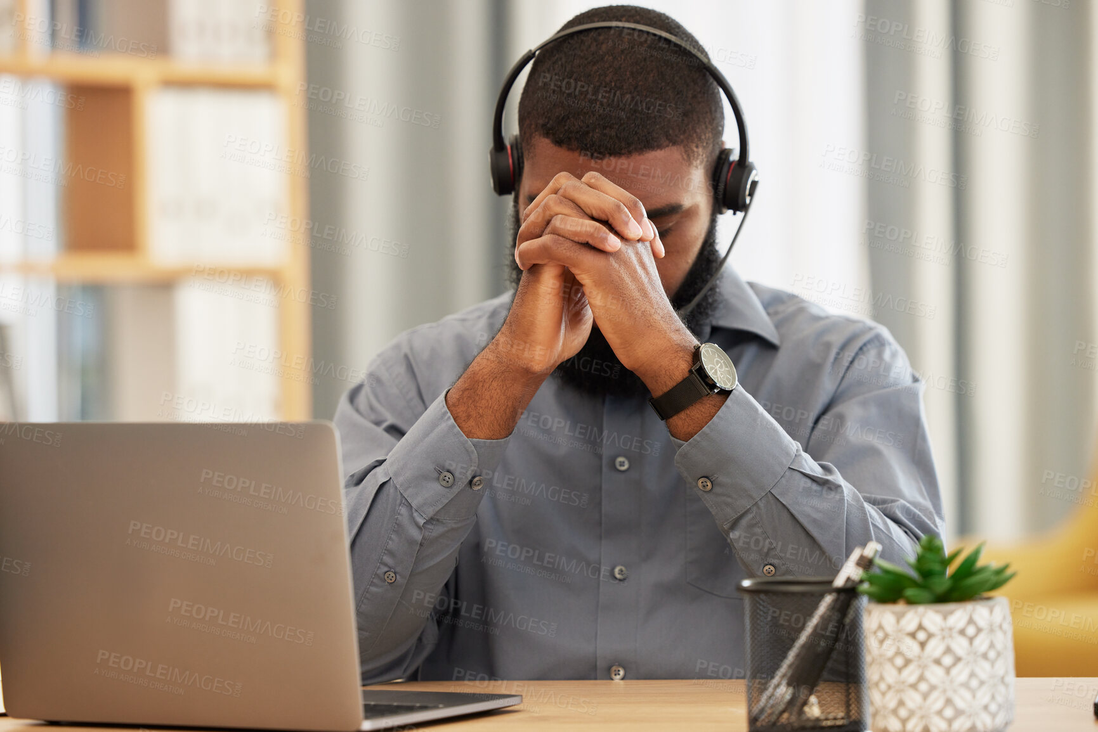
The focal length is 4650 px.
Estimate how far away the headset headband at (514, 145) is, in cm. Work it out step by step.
Endpoints: (491, 130), (742, 109)
Real span ≈ 20.3 cm
Span in pixels = √((742 − 491)² + (130 − 109)²) = 252 px
Depth = focal length × real span ÷ span in pixels = 4650 × 20.3 ÷ 252 = 374.6 cm
